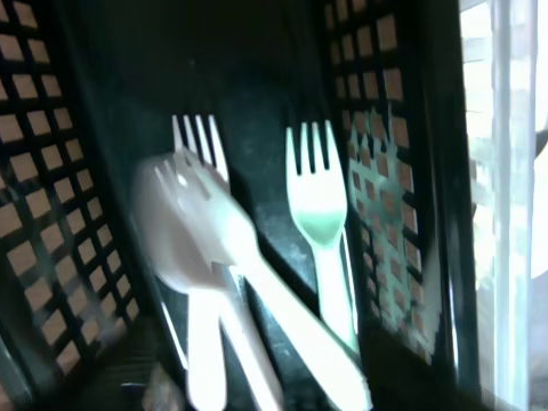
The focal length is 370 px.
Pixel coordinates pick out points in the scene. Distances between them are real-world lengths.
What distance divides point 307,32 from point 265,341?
5.83 inches

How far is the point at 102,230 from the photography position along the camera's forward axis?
14.4 centimetres

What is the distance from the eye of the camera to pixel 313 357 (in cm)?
17.7

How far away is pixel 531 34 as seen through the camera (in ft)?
0.492

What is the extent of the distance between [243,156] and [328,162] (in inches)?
1.46

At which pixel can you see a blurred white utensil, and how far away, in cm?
[188, 233], 16.8 cm

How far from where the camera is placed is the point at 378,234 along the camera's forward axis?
0.468 ft

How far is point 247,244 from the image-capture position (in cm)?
16.8

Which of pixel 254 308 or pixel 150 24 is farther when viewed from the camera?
pixel 254 308

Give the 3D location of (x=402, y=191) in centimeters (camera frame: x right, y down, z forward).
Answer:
(3.8, -0.4, 11.1)

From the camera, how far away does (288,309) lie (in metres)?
0.175

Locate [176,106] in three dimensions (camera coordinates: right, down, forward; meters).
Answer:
(-0.041, -0.042, 0.155)

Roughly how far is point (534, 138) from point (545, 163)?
1.2cm

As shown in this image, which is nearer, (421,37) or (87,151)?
(421,37)

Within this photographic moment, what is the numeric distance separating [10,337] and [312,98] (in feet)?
0.436

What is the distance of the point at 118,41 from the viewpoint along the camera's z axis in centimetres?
14.6

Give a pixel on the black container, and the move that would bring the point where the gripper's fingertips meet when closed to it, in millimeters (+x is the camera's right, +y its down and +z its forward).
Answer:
(24, 194), offset (-66, -37, 8)

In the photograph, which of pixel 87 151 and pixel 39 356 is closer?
pixel 39 356

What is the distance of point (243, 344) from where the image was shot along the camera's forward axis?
0.186 meters
